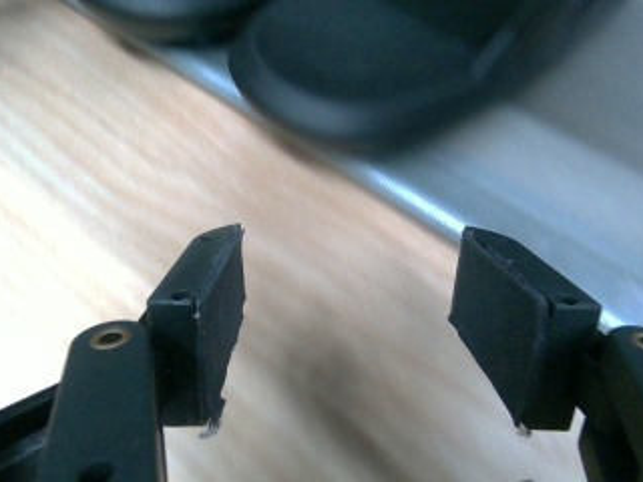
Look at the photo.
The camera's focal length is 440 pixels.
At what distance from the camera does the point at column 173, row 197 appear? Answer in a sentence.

The point at column 173, row 197 lies at roughly 15.7 cm from the camera.

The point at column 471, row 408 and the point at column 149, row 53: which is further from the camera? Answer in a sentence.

Of the point at column 471, row 408 and the point at column 149, row 53, the one farther from the camera is the point at column 149, row 53.

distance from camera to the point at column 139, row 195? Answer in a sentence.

Along the camera's viewing axis, the point at column 139, row 195 is 15.6 cm out.

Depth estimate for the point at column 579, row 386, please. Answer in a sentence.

From the look of it, the point at column 579, row 386 is 7.0 cm from the camera.

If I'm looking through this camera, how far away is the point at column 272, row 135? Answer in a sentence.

The point at column 272, row 135 appears at a camera distance of 17.8 cm.

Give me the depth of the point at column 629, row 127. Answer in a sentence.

The point at column 629, row 127 lies at roughly 19.7 cm from the camera.

